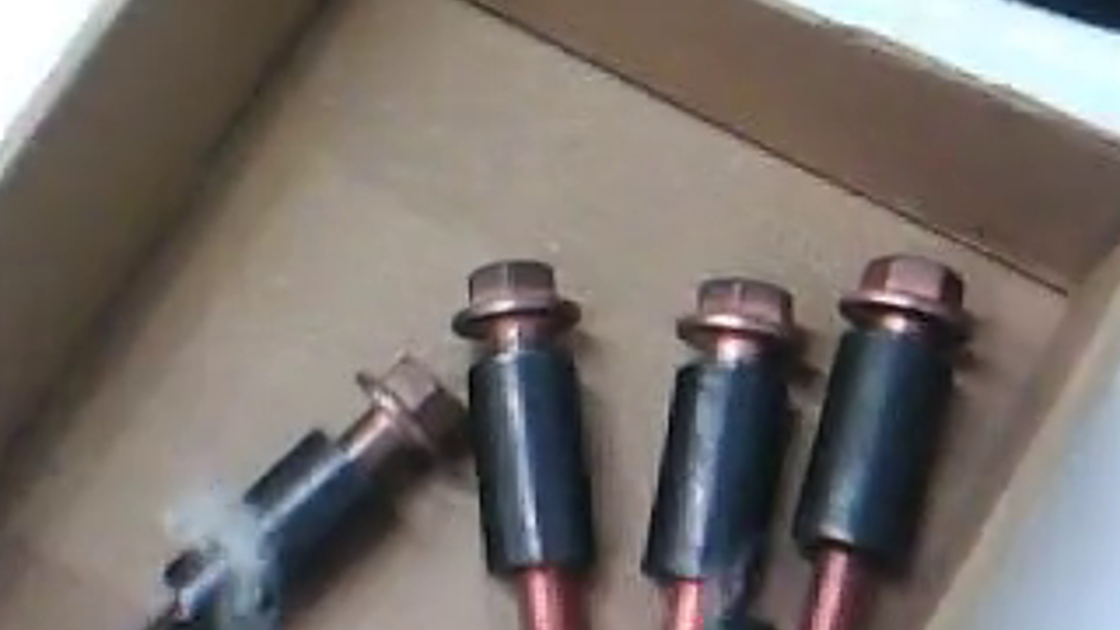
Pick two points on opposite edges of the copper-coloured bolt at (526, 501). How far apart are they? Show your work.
Physical size ≈ 1.8 cm
Endpoints: (482, 504), (590, 497)
Size in pixels = √((590 − 482)² + (504 − 497)²) = 108 px
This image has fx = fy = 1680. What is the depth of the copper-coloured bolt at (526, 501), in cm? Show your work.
Distance = focal length × physical size ÷ size in pixels = 1680 × 1.8 ÷ 108 = 28.0 cm
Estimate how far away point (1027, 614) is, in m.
0.279
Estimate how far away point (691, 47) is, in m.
0.283
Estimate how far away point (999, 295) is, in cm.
29.1
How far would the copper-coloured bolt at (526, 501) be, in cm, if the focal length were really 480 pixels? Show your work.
Distance = focal length × physical size ÷ size in pixels = 480 × 1.8 ÷ 108 = 8.0 cm
